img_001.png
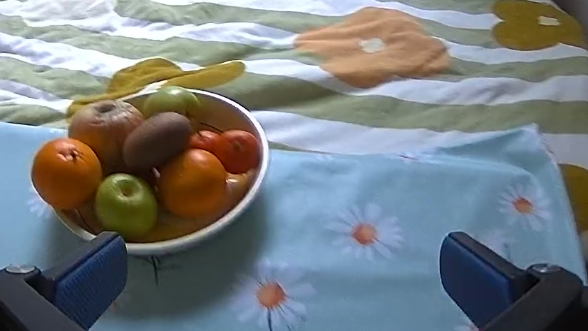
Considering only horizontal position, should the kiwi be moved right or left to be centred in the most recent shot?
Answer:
right
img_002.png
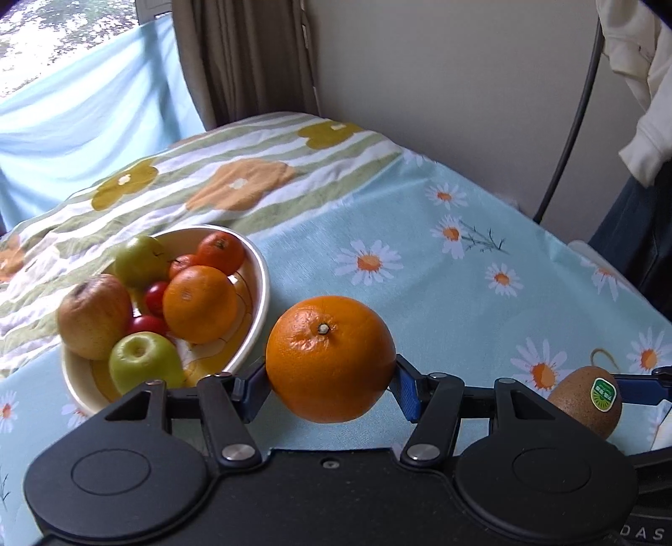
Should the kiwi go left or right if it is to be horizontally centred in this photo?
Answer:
left
